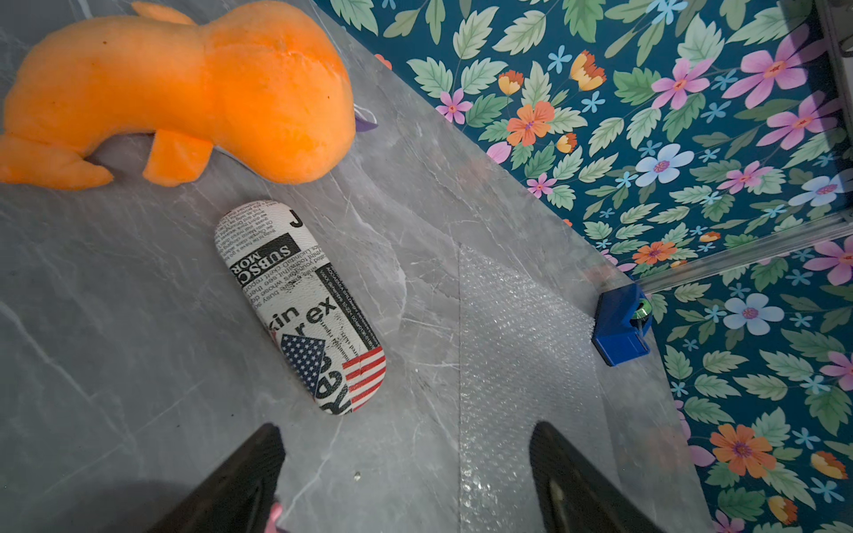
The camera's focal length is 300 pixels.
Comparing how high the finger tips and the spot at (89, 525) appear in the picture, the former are higher.
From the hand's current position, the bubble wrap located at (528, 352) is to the right.
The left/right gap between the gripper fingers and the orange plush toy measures 0.11 metres left.
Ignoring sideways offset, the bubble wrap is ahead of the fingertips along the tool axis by 0.24 metres.
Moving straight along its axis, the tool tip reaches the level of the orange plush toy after 0.16 metres.
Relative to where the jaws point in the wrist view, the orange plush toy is 0.10 metres up.
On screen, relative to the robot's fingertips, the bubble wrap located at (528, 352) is higher.
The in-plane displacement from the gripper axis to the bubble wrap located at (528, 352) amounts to 0.15 metres right and 0.18 metres down.
